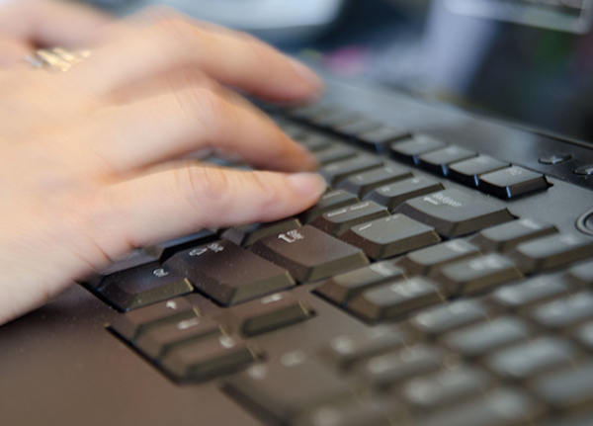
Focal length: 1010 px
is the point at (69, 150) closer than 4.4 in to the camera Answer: no
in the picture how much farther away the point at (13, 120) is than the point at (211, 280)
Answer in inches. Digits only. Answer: 2.3
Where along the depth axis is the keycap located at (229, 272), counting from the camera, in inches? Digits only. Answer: 9.1
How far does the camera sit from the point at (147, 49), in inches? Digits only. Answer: 12.2
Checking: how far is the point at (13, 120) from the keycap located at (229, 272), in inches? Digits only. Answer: 3.8
